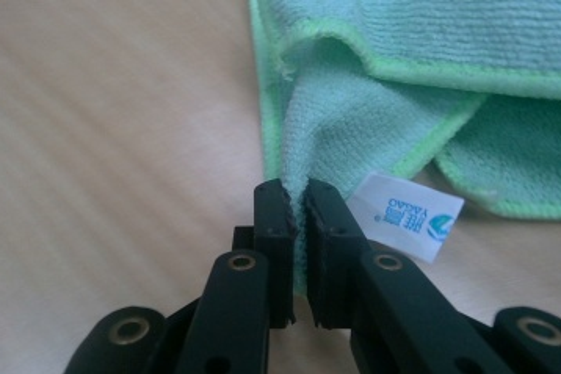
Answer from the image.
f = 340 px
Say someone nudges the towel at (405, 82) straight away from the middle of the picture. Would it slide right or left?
right
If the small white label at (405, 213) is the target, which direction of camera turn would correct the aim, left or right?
right
